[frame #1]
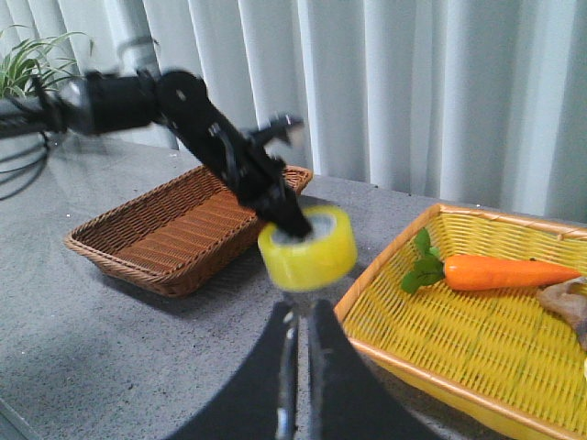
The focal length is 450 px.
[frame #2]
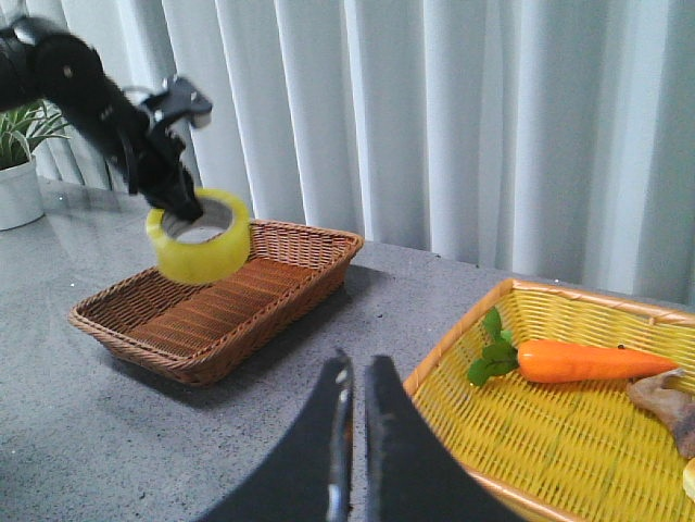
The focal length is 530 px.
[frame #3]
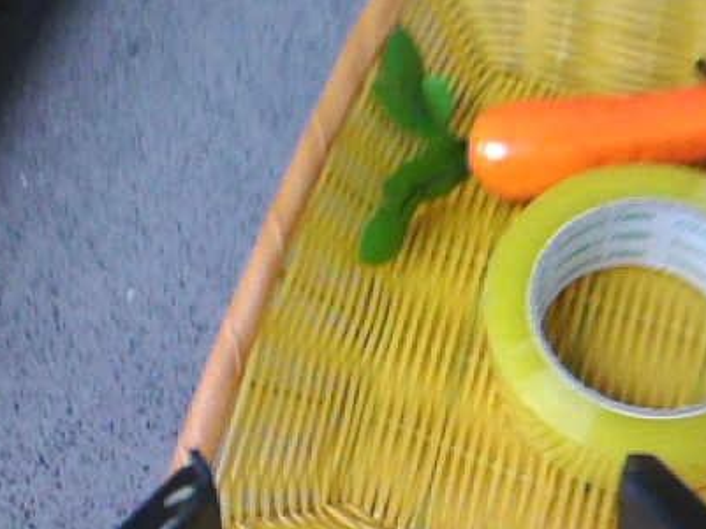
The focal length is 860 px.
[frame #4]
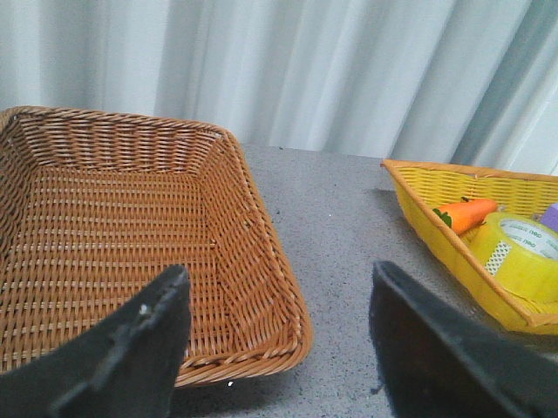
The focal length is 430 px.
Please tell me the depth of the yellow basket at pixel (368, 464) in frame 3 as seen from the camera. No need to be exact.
33 centimeters

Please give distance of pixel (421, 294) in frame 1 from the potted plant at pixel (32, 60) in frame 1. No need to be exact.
130 centimeters

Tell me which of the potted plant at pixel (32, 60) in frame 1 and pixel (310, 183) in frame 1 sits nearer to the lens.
pixel (310, 183) in frame 1

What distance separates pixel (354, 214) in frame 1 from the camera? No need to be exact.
74 centimeters

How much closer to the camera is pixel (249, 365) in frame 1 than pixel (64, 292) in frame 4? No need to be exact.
25 centimeters

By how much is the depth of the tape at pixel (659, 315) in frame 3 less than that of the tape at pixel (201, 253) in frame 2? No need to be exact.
21 centimeters

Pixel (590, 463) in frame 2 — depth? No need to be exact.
44 centimeters

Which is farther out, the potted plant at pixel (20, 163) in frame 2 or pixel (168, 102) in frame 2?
the potted plant at pixel (20, 163) in frame 2

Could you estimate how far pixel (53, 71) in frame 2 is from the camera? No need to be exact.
42 centimeters

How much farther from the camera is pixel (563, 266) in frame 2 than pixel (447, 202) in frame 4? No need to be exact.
17 centimeters

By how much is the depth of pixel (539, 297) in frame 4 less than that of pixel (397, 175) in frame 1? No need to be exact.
35 centimeters

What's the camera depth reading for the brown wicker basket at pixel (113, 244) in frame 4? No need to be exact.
38 centimeters

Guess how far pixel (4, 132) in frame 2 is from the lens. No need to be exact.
120 centimeters

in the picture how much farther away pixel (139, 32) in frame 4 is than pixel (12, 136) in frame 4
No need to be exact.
15 centimeters

